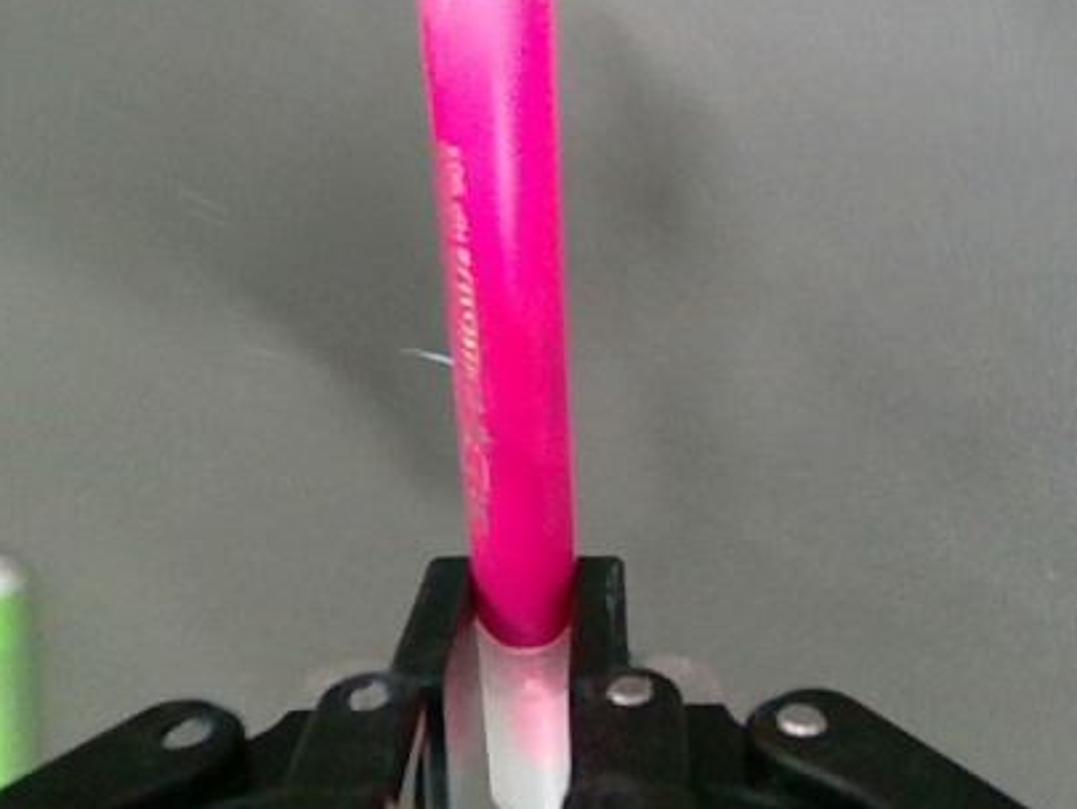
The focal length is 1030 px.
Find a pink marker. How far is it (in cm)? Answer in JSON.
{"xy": [501, 397], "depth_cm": 12.6}
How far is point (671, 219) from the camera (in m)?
0.19
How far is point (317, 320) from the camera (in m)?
0.22
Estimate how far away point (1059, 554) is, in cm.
20.4
